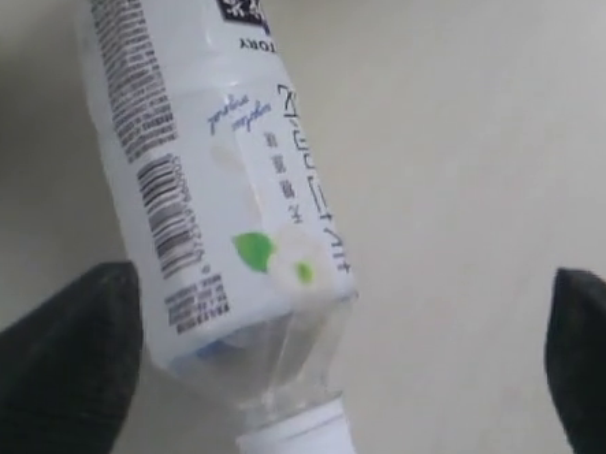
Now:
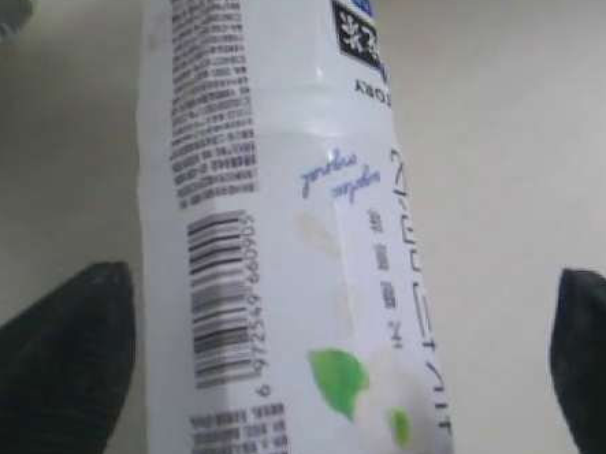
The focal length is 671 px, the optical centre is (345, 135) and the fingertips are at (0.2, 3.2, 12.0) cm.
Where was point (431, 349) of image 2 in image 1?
[328, 219]
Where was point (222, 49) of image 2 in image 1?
[133, 41]
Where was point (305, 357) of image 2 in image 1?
[230, 241]
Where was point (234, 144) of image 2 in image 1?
[155, 108]
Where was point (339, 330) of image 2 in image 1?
[252, 219]
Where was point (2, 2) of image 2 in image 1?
out of view
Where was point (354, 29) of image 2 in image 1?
out of view
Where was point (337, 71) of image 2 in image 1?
[223, 37]
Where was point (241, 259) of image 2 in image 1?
[175, 187]
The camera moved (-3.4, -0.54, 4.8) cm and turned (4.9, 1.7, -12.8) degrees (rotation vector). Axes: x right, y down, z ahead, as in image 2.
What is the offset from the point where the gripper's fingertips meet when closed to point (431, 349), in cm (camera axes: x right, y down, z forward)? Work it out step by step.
In image 1: (328, 219)
Lens distortion: small
Without the rotation = (328, 219) rotated by (-4.9, -1.7, 12.8) degrees = (283, 270)
Parallax in x = 283 - 431 = -148 px
Pixels from centre = 283 - 345 = -62 px
Depth = (focal length * move right - pixels from centre * move ahead) / parallax = (671 * (-3.4) - (-62) * 4.8) / (-148) = (-2281.4 - (-297.6)) / (-148) = -1983.8 / (-148) = 13.4 cm
Right of the camera = (x - centre x) * depth / focal length = (431 - 345) * 13.4 / 671 = 1.7 cm
Down from the camera = (y - centre y) * depth / focal length = (349 - 135) * 13.4 / 671 = 4.3 cm
Offset = (right, down, depth) - fingertips = (1.7, 4.3, 13.4) - (0.2, 3.2, 12.0) = (1.5, 1.1, 1.4) cm
Would the fingertips close on that exact spot? maybe
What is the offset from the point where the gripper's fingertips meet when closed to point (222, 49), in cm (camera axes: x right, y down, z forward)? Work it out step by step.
In image 1: (133, 41)
Lens distortion: small
Without the rotation = (133, 41) rotated by (-4.9, -1.7, 12.8) degrees = (133, 51)
Parallax in x = 133 - 222 = -89 px
Pixels from centre = 133 - 345 = -212 px
Depth = (focal length * move right - pixels from centre * move ahead) / parallax = (671 * (-3.4) - (-212) * 4.8) / (-89) = (-2281.4 - (-1017.6)) / (-89) = -1263.8 / (-89) = 14.2 cm
Right of the camera = (x - centre x) * depth / focal length = (222 - 345) * 14.2 / 671 = -2.6 cm
Down from the camera = (y - centre y) * depth / focal length = (49 - 135) * 14.2 / 671 = -1.8 cm
Offset = (right, down, depth) - fingertips = (-2.6, -1.8, 14.2) - (0.2, 3.2, 12.0) = (-2.8, -5.0, 2.2) cm
Would the fingertips close on that exact spot? no
